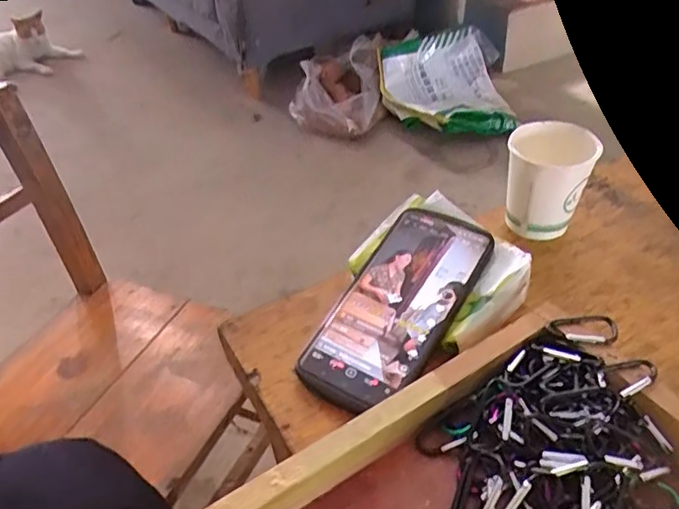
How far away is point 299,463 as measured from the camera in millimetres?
301

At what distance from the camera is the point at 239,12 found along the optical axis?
2.04 metres

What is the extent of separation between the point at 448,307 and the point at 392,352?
0.05 m

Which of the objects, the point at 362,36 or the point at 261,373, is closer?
the point at 261,373

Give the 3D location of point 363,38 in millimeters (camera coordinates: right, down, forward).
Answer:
(85, -769, 2043)

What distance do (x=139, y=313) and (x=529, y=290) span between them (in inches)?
19.46

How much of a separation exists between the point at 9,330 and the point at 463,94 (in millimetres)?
1545

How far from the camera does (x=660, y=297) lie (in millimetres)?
451

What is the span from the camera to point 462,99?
1980 mm

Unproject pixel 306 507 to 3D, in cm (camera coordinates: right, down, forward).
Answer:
(-1.8, 13.8, 31.4)

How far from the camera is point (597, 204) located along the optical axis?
1.789 ft

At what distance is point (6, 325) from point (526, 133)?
1135 mm

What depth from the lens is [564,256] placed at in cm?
49.1

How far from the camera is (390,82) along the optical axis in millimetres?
1958

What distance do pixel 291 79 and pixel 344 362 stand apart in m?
2.16

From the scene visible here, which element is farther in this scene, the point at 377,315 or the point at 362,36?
the point at 362,36

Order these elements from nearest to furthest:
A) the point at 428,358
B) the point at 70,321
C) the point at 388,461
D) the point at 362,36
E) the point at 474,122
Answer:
the point at 388,461, the point at 428,358, the point at 70,321, the point at 474,122, the point at 362,36

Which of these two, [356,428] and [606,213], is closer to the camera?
[356,428]

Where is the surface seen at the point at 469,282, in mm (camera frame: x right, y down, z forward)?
(95, 20, 417)

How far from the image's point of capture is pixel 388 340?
0.40 m

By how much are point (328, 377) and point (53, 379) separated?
1.403 ft

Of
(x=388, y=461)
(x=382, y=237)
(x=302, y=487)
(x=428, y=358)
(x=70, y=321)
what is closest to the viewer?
(x=302, y=487)

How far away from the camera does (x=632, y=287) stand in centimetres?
46.2
